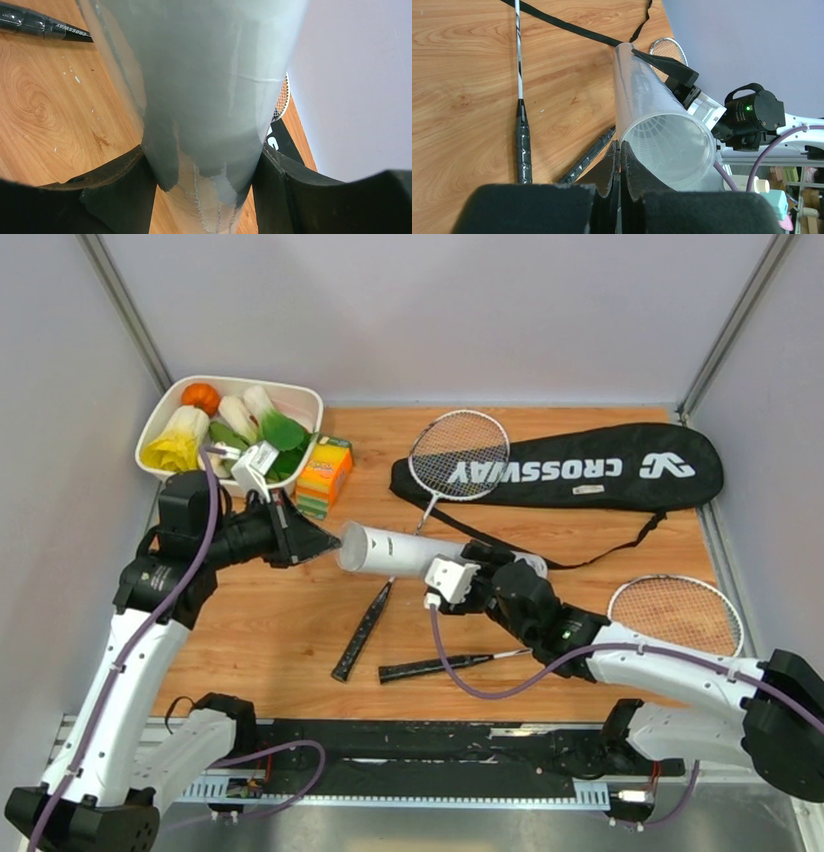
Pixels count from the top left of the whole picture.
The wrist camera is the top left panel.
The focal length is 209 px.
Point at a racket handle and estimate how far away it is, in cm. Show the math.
Position in the image: (44, 29)
Edges: (42, 38), (48, 16)
Span in the image = √((48 − 42)² + (38 − 16)²) = 23 px
Actual span ≈ 2.2 cm
Depth = focal length × actual span ÷ span in the image = 209 × 2.2 ÷ 23 = 20.0 cm
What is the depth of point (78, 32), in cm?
21.8
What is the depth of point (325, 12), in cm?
48.3
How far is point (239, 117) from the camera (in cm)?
7.0
